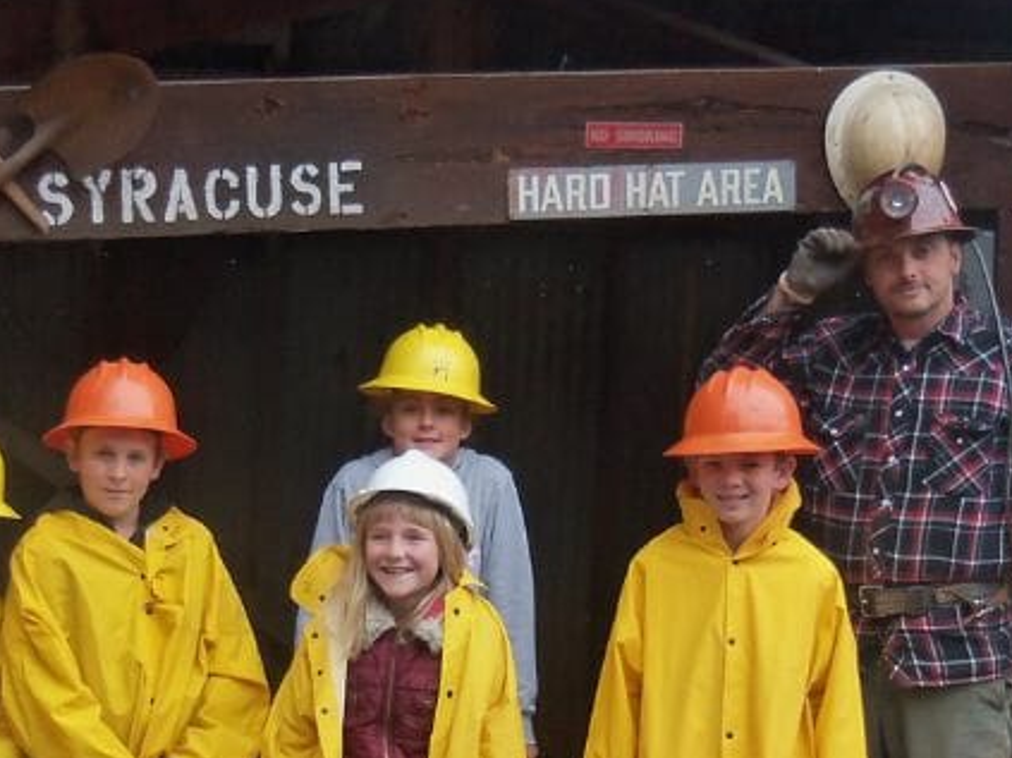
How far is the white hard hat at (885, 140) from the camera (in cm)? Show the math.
Endpoints: (856, 77), (856, 208)
Real span ≈ 31.1 cm
Span in pixels = 208 − 77 = 131 px
Focal length ≈ 1770 px
Distance from the camera = focal length × real span ÷ span in pixels = 1770 × 31.1 ÷ 131 = 420.2 cm
